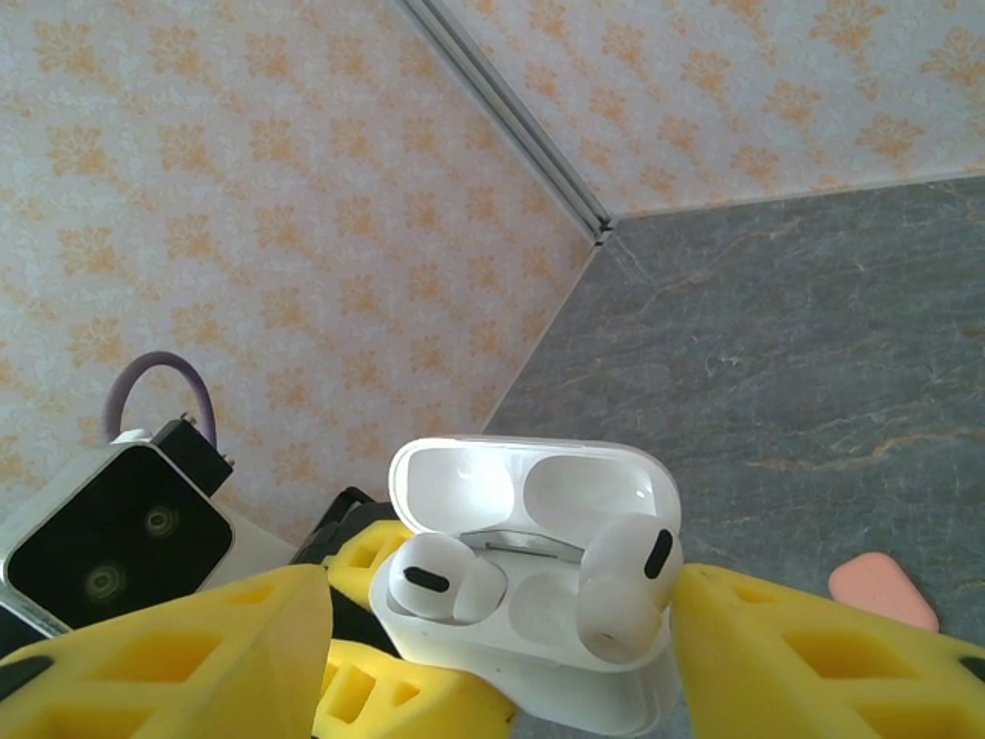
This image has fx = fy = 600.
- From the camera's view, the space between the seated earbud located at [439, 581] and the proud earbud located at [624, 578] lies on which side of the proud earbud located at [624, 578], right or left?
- left
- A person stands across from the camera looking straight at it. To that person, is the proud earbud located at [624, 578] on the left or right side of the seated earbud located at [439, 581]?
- left
